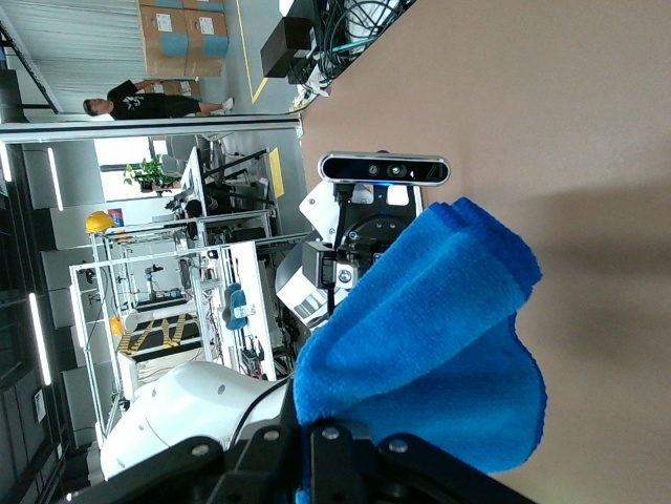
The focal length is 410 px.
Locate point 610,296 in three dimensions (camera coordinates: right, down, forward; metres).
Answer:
(0.332, 0.052, 0.490)

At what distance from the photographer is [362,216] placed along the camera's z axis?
337 mm

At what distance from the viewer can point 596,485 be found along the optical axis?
0.542 m

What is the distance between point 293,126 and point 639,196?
3.418 feet

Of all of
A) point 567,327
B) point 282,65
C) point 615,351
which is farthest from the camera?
point 282,65

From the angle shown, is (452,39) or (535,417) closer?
(535,417)

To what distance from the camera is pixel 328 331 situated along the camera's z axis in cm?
14.9

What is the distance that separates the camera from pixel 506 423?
0.160 metres

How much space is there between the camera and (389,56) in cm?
83.2

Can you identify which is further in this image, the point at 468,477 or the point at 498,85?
the point at 498,85

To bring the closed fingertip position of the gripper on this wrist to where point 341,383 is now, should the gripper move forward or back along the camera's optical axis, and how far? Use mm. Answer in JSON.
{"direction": "back", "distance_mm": 24}

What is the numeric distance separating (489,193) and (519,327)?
0.213m

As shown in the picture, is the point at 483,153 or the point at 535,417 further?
the point at 483,153

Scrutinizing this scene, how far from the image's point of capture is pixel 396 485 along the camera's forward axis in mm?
105

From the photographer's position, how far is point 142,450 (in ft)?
1.289

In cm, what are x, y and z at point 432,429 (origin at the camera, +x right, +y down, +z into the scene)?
(3.6, 6.7, 15.4)

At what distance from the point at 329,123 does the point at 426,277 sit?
41.35 inches

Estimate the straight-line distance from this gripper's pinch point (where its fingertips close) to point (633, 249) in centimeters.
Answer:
46.0

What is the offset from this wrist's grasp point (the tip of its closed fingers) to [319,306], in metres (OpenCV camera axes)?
(-0.009, -0.006, 0.257)

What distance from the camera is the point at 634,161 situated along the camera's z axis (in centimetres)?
44.4

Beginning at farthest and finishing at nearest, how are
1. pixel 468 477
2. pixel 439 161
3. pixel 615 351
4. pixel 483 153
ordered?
pixel 483 153, pixel 615 351, pixel 439 161, pixel 468 477

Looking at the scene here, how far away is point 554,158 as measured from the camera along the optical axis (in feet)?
1.745

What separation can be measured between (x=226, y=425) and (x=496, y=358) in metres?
0.301

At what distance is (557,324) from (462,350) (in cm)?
48.4

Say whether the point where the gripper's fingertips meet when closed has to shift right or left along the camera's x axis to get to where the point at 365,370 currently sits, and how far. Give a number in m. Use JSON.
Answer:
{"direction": "right", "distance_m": 0.020}

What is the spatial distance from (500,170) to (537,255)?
14.0cm

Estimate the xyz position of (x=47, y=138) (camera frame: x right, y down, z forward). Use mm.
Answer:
(-729, -290, 1008)
